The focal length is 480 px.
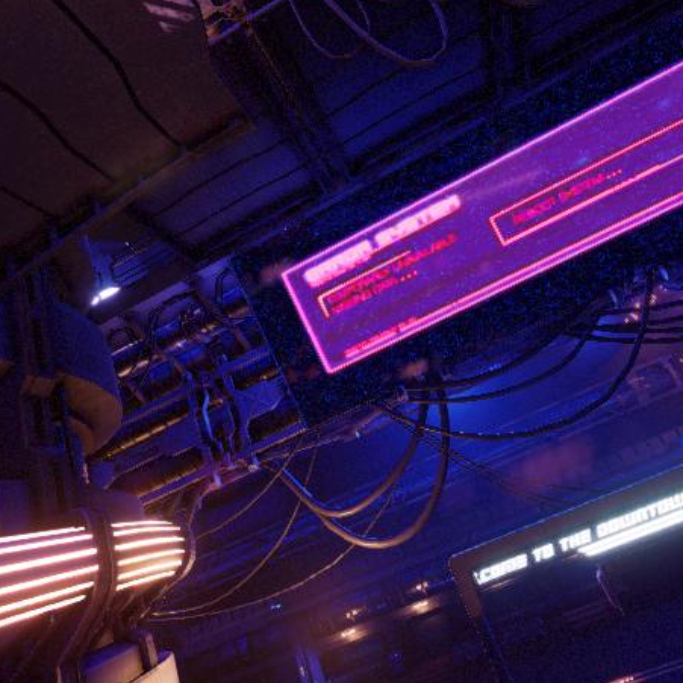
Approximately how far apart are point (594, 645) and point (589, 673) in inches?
107

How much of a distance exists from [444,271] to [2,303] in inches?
310

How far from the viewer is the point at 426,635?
30.4 m

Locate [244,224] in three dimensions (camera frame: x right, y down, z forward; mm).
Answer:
(-2260, -2760, 11395)

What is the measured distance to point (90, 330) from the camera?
8291 mm

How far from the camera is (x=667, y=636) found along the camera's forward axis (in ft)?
66.0

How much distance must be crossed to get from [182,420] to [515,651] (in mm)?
22731

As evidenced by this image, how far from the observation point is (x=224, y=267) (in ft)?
40.1

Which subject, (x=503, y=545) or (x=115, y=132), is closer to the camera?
(x=115, y=132)

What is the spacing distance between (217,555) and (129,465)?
2399 cm

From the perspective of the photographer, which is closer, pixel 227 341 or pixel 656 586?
pixel 656 586

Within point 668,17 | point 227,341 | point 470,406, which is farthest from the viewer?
point 470,406

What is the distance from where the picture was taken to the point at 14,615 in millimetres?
4411

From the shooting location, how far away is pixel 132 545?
19.1 ft

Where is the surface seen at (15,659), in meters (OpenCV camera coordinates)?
(-3.25, 3.18, 5.06)

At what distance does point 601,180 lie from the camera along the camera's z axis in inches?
385

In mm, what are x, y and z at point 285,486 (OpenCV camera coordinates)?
(-4426, 11614, 39477)

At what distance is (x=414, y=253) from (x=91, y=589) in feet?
26.9

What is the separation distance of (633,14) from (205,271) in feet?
35.6

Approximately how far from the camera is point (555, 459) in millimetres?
30927

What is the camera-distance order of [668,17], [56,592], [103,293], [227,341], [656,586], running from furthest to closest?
[103,293] > [227,341] > [668,17] > [656,586] > [56,592]

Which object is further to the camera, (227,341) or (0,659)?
(227,341)

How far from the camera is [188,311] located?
42.6 feet
